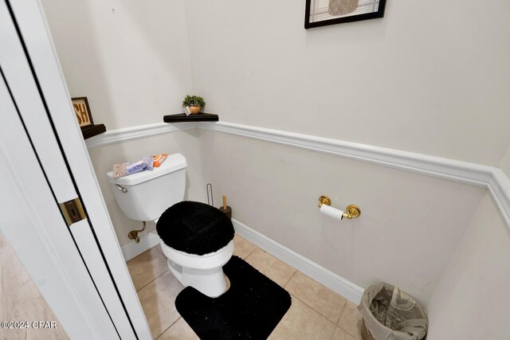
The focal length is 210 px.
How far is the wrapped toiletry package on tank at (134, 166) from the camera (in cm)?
121.0
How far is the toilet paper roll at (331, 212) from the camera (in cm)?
104.9
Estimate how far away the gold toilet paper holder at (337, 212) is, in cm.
104.8
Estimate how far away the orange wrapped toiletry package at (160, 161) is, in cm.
134.0
